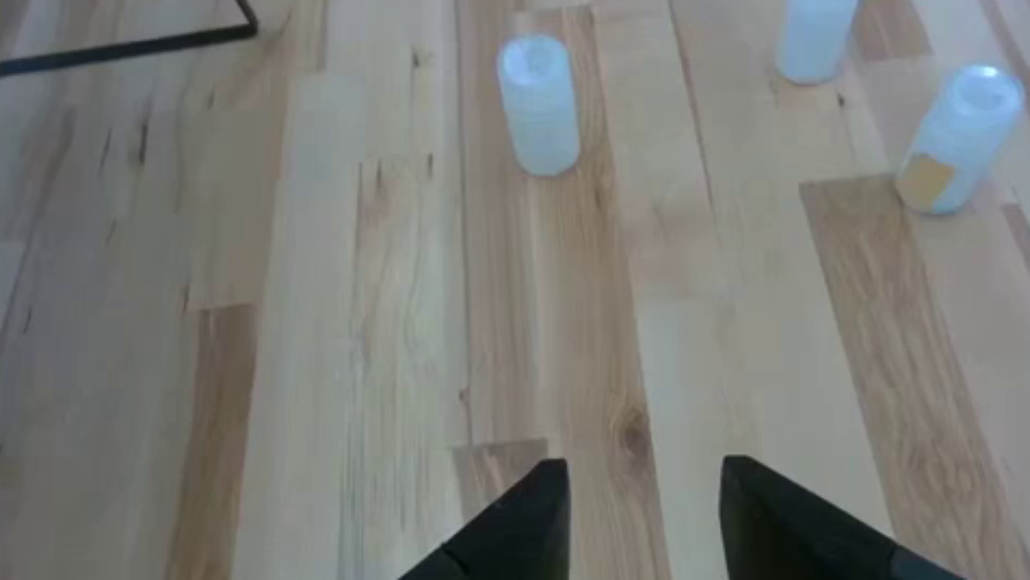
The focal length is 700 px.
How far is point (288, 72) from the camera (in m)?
0.401
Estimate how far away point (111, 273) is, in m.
0.348
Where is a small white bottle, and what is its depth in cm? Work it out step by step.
Pixel: (533, 61)
Edge pixels: (528, 35), (552, 174)
Size in pixels = √((552 − 528)² + (174 − 35)²) = 141 px
True size ≈ 6.5 cm
Distance = focal length × true size / size in pixels = 700 × 6.5 / 141 = 32.3 cm
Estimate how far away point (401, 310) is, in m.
0.328
